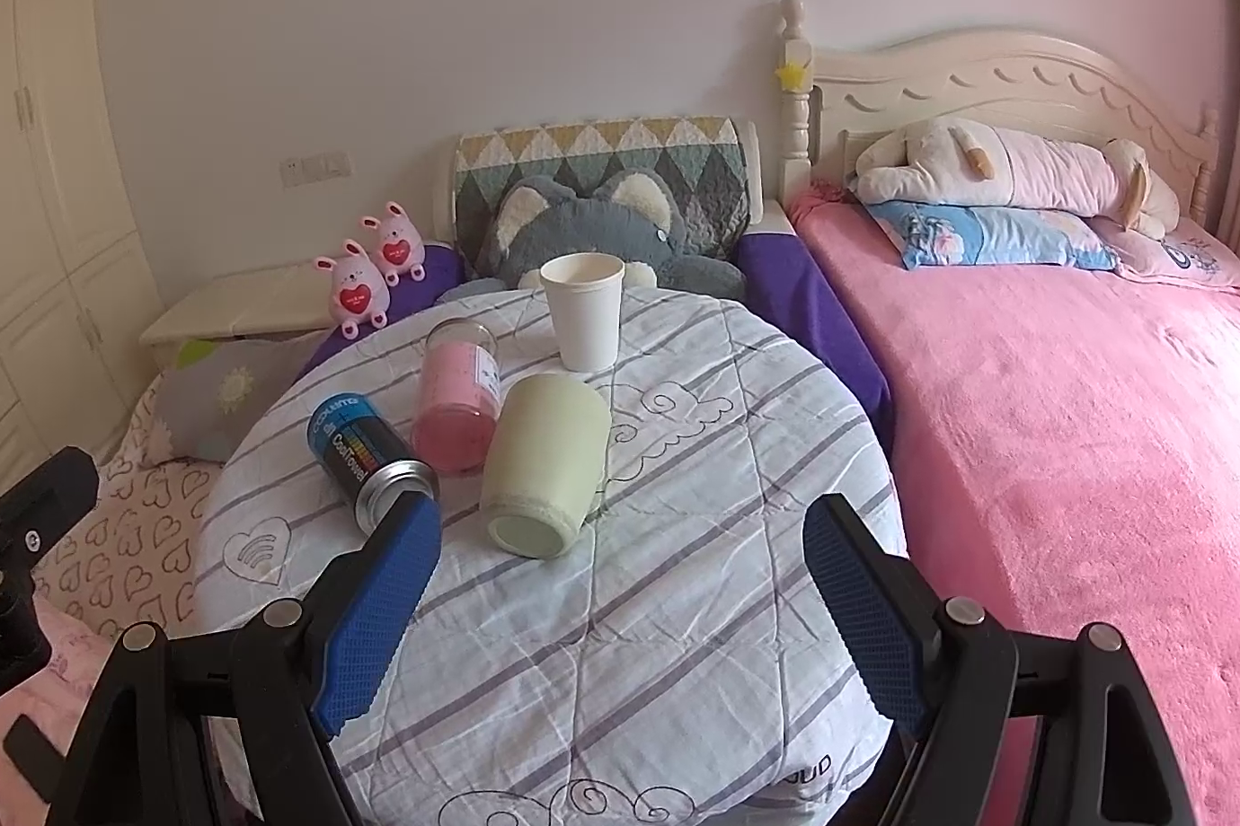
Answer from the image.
**Question:** How far should the jaws open to grab the pale green cup at x=545, y=470?
**Answer:** 7.6 cm

**Question:** which one closer to camera, the round cloth-covered table at x=676, y=640 or the white paper cup at x=586, y=312?
**Answer:** the round cloth-covered table

**Question:** What would a ruler say the pale green cup at x=545, y=470 is, lengthwise?
**Answer:** 12.4 cm

**Question:** Depth estimate for the pale green cup at x=545, y=470, please.
**Answer:** 32.6 cm

